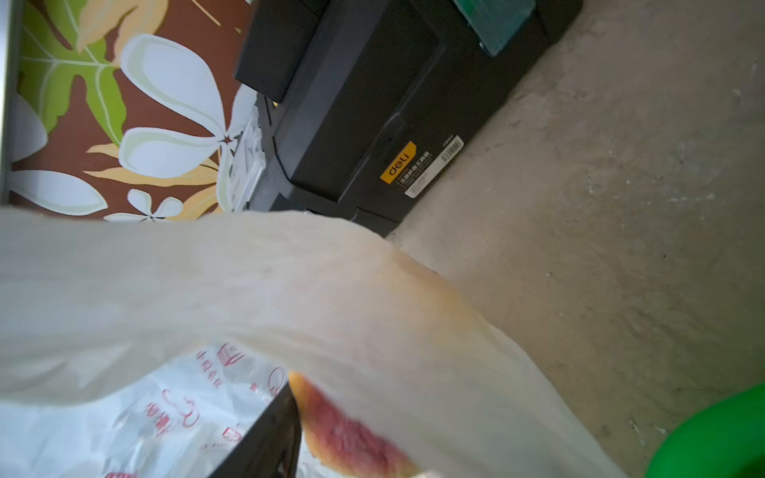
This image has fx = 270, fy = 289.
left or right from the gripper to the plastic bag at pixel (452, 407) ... Right
